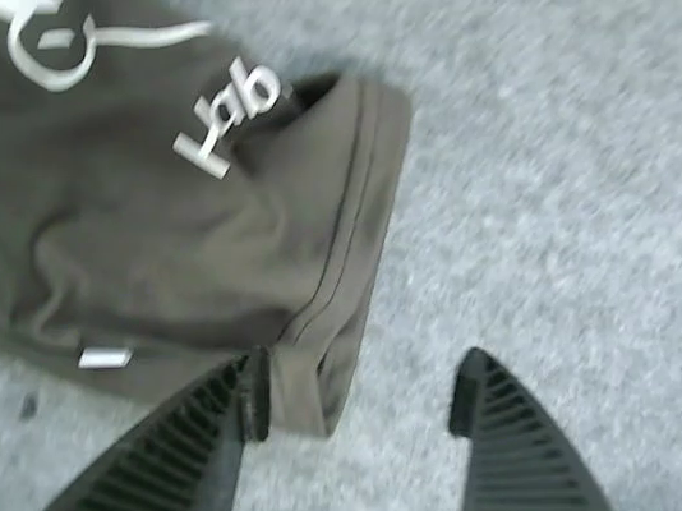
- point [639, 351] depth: 231 mm.
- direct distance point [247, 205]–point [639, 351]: 166 mm.
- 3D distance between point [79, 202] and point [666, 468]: 252 mm.
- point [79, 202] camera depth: 214 mm.
